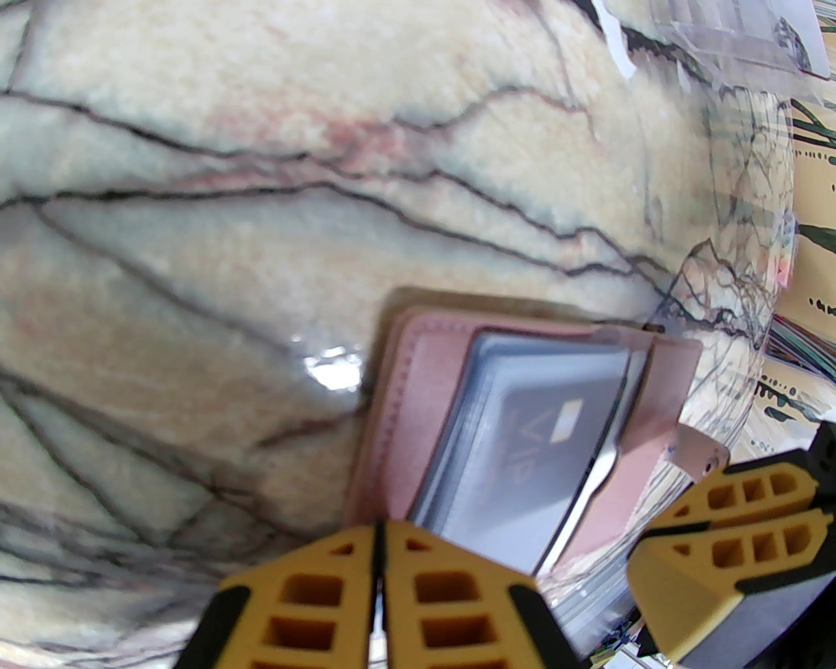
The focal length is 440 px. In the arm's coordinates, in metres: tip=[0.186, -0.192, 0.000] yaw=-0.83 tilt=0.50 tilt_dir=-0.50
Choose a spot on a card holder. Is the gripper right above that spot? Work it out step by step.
Card holder: pixel (418, 392)
Spot straight below the gripper: (356, 522)
Offset right in the image ≈ 0.008 m
Offset up in the image ≈ 0.036 m
Image right, in the arm's axes = (cos(yaw), sin(yaw)) = (cos(-0.83), sin(-0.83)) = (0.675, -0.738)
Image up, in the arm's axes = (-sin(yaw), cos(yaw)) = (0.738, 0.675)
Move = offset right × image right + offset up × image up = 0.008 × (0.675, -0.738) + 0.036 × (0.738, 0.675) = (0.032, 0.018) m
Target = tip + move = (0.186, -0.192) + (0.032, 0.018) = (0.218, -0.174) m
Distance to move = √(0.032² + 0.018²) = 0.037 m
Lined up (within 0.02 m)? 0.037 ≥ 0.02, so no
